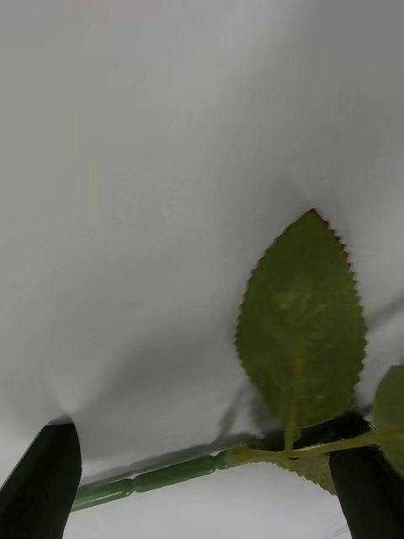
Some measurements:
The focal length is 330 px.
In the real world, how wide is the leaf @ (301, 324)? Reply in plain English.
I'd put it at 1.4 in.

